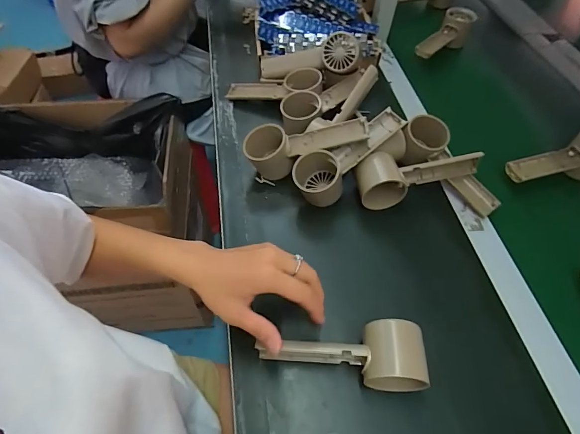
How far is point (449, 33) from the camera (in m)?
0.673
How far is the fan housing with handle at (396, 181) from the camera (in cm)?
47.4
